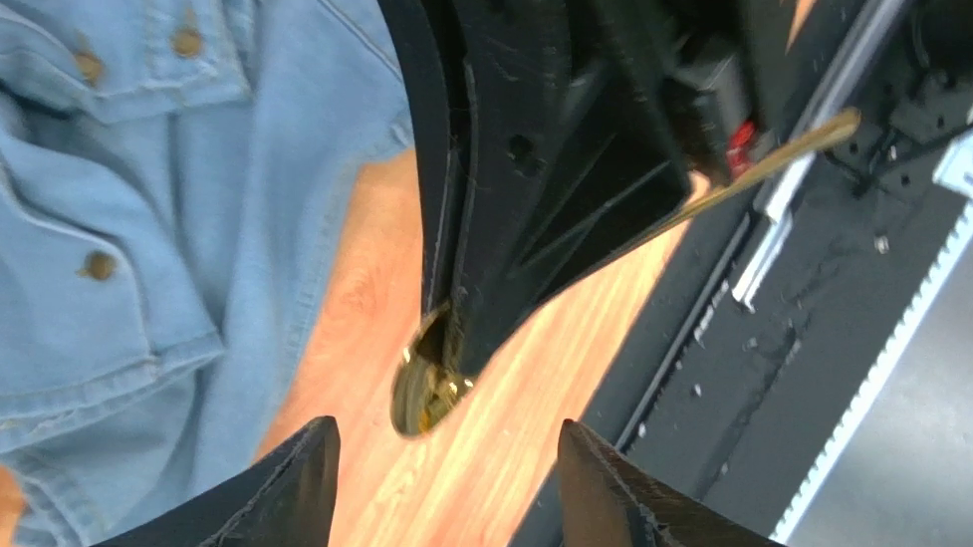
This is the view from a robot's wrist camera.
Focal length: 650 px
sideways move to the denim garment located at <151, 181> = Left: 0.17 meters
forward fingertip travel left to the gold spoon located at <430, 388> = 0.03 meters
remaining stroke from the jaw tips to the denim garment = 0.23 meters
